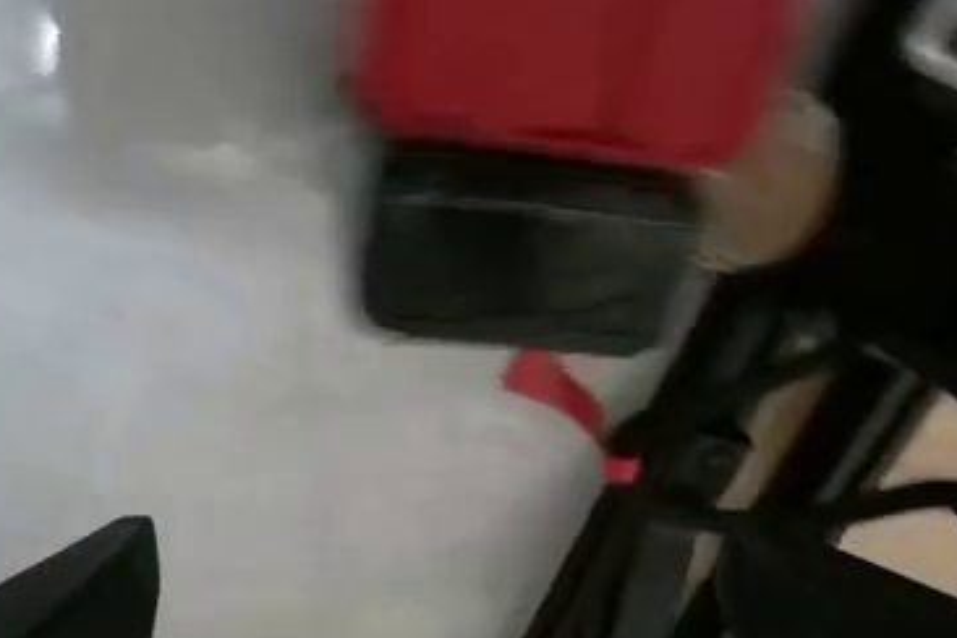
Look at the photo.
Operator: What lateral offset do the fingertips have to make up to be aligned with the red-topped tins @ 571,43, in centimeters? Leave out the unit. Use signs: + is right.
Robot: +1.8
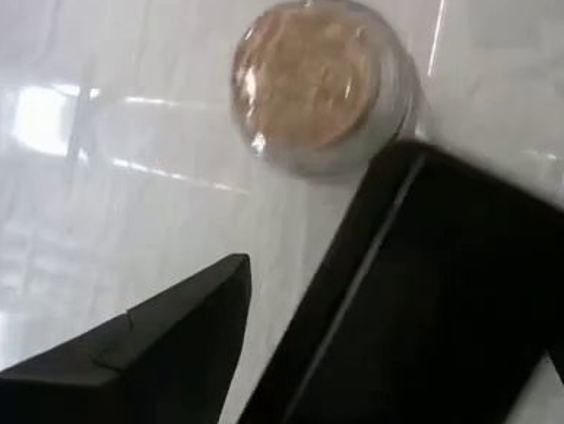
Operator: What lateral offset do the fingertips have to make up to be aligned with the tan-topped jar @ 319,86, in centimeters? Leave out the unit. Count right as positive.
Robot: -1.6
